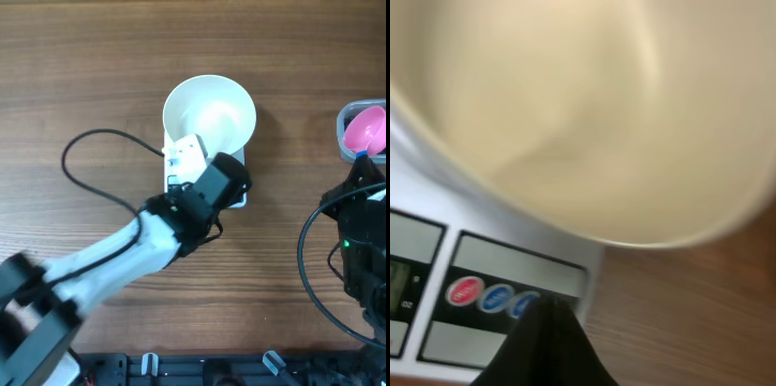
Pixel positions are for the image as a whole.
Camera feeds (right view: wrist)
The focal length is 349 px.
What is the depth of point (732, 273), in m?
0.260
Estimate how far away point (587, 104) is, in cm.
16.2
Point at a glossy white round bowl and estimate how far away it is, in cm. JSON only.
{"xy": [616, 107], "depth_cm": 16.6}
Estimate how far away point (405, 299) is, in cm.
13.7
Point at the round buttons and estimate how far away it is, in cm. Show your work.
Position in the image: (490, 297)
Endpoints: (486, 312), (506, 284)
Apparent size = √((506 - 486)² + (312 - 284)²) = 34 px
Physical size ≈ 1.5 cm
Depth = focal length · physical size / apparent size = 349 · 1.5 / 34 = 15.4 cm
